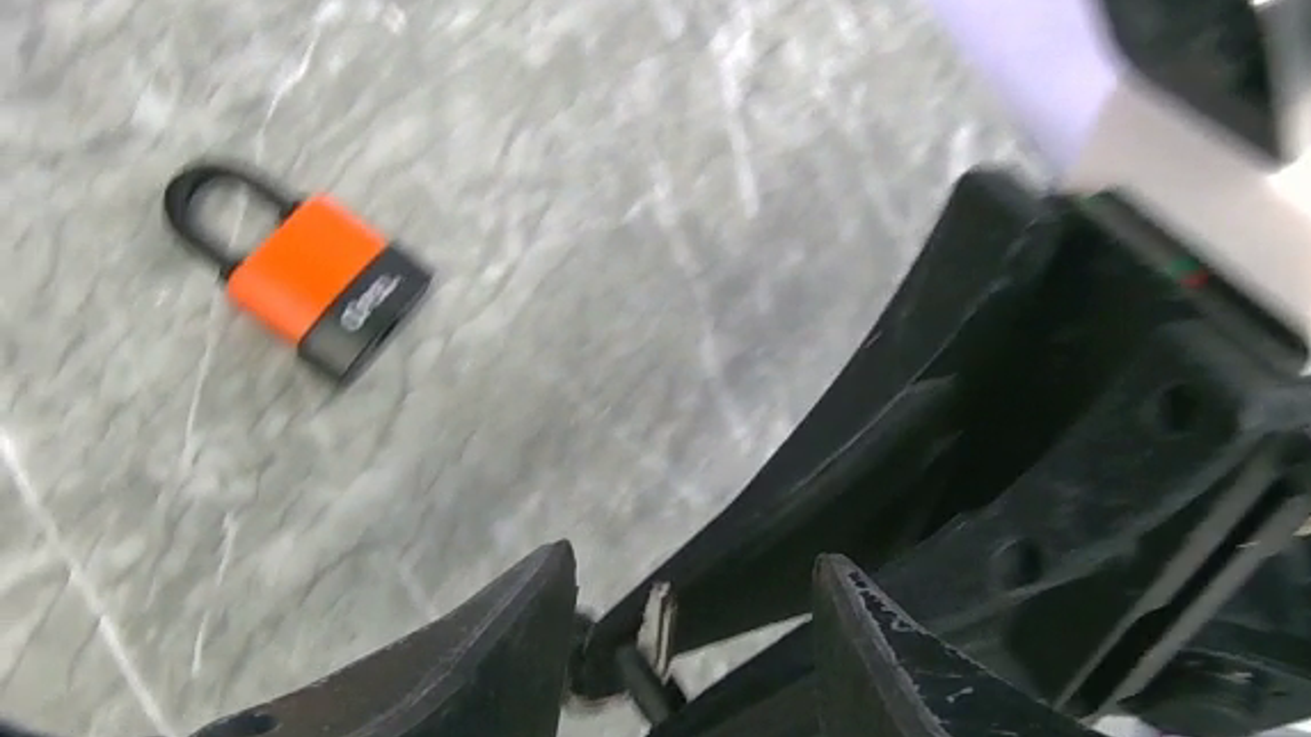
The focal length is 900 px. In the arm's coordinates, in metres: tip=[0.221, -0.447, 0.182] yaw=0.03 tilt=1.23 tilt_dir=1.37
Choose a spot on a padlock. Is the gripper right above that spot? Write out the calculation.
Padlock: pixel (328, 284)
Where the gripper would land: (425, 638)
Error right in the image ≈ -0.046 m
Error up in the image ≈ 0.098 m
Image right, in the arm's axes = (cos(yaw), sin(yaw)) = (cos(0.03), sin(0.03)) = (1.000, 0.030)
Image up, in the arm's axes = (-sin(yaw), cos(yaw)) = (-0.030, 1.000)
Move = error right × image right + error up × image up = -0.046 × (1.000, 0.030) + 0.098 × (-0.030, 1.000) = (-0.049, 0.097) m
New position = tip + move = (0.221, -0.447) + (-0.049, 0.097) = (0.172, -0.350) m
Length of the move = √((-0.049)² + 0.097²) = 0.109 m
Lined up (within 0.02 m)? 0.109 ≥ 0.02, so no
